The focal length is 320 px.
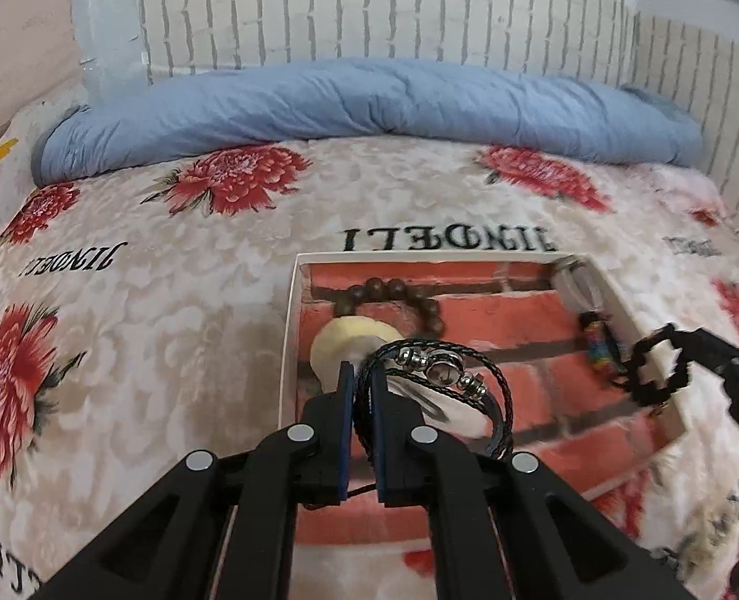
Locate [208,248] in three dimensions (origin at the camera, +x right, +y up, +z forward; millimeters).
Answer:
(-190, 60, 348)

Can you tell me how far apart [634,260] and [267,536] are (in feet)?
1.68

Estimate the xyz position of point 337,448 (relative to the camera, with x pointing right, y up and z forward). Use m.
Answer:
(-0.008, -0.036, 0.073)

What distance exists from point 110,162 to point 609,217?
41.22 inches

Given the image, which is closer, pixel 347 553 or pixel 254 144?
pixel 347 553

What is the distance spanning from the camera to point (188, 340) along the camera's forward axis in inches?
10.12

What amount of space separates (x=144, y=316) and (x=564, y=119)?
877 mm

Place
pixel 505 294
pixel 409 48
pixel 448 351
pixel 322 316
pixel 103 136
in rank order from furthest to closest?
pixel 409 48 > pixel 103 136 > pixel 505 294 > pixel 322 316 > pixel 448 351

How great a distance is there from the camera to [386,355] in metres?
0.14

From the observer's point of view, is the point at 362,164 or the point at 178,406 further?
the point at 362,164

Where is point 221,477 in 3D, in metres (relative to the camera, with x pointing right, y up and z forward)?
(-0.034, -0.042, 0.062)

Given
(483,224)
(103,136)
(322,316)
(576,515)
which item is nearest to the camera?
(576,515)

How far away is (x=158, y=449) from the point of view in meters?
0.19

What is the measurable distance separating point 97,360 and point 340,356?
0.25 metres

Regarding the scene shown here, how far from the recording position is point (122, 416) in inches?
7.76

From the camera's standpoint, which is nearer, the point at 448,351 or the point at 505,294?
the point at 448,351

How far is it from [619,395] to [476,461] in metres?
0.27

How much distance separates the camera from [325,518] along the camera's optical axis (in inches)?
6.62

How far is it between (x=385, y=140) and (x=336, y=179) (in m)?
0.20

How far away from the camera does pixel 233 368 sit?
0.792 feet

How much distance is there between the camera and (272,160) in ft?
1.73

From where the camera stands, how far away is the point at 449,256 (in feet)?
1.01

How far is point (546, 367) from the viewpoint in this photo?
252mm
